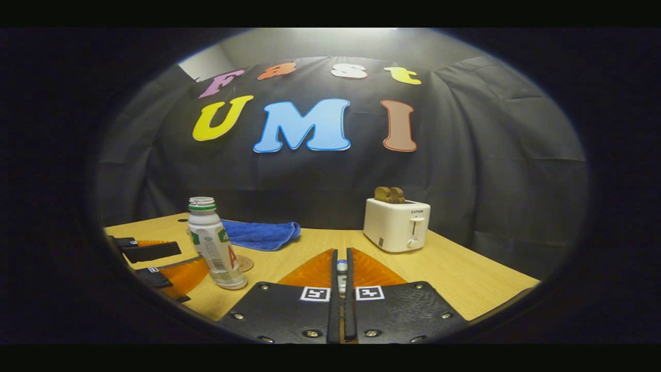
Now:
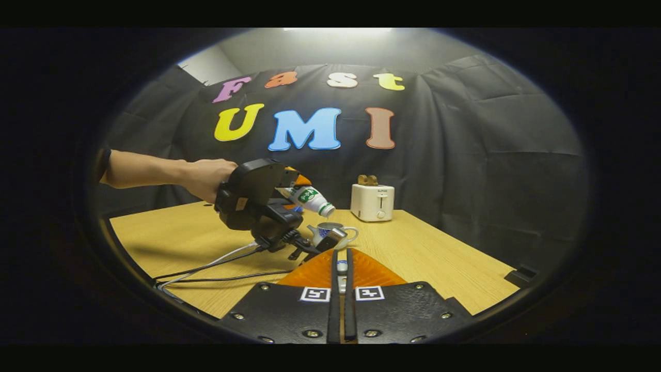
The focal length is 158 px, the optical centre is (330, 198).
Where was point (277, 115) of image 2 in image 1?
[267, 108]
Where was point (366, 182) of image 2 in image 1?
[389, 197]
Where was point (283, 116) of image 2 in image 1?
[275, 109]
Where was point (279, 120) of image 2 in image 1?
[270, 113]
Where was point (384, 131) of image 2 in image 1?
[404, 129]
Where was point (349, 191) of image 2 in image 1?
[362, 207]
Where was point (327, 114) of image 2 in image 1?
[331, 106]
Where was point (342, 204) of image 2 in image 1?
[352, 223]
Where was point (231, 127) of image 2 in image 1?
[212, 123]
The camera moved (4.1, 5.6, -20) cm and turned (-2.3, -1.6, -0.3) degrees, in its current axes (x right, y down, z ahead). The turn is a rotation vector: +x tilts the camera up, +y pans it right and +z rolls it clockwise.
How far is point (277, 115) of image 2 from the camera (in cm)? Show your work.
In image 1: (267, 108)
Lens distortion: too large to triangulate
Estimated depth ≈ 69.4 cm
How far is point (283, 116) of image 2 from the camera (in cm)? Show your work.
In image 1: (275, 109)
Lens distortion: too large to triangulate
Estimated depth ≈ 69.6 cm
